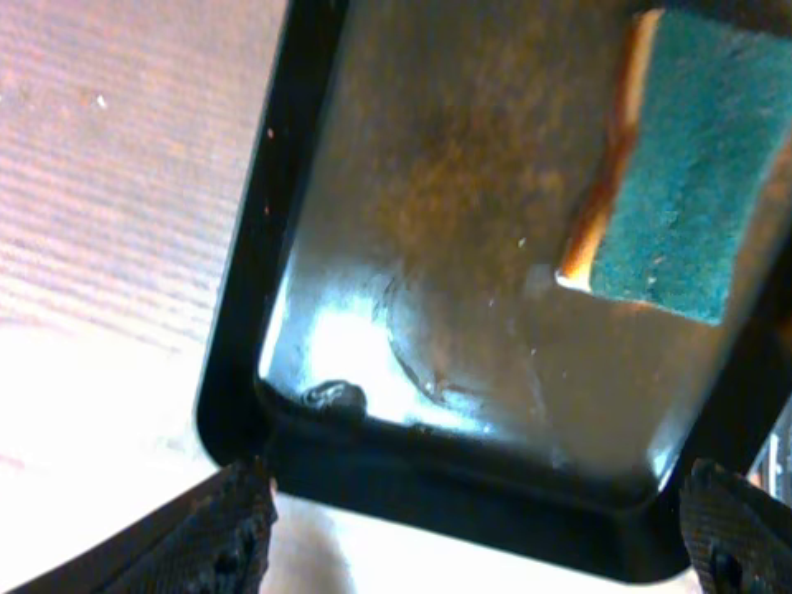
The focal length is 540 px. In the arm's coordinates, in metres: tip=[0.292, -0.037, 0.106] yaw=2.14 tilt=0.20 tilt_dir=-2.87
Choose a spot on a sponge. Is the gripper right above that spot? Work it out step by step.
Sponge: at (716, 81)
Going straight down, the gripper lands at: (458, 306)
Offset right in the picture ≈ 0.078 m
Offset up in the picture ≈ 0.079 m
Picture right, in the arm's axes = (cos(yaw), sin(yaw)) = (cos(2.14), sin(2.14)) = (-0.539, 0.842)
Picture up, in the arm's axes = (-sin(yaw), cos(yaw)) = (-0.842, -0.539)
Move = offset right · picture right + offset up · picture up = 0.078 · (-0.539, 0.842) + 0.079 · (-0.842, -0.539) = (-0.109, 0.023) m
New position = tip + move = (0.292, -0.037) + (-0.109, 0.023) = (0.183, -0.014) m
Length of the move = √((-0.109)² + 0.023²) = 0.111 m
Lined up (within 0.02 m)? 0.111 ≥ 0.02, so no
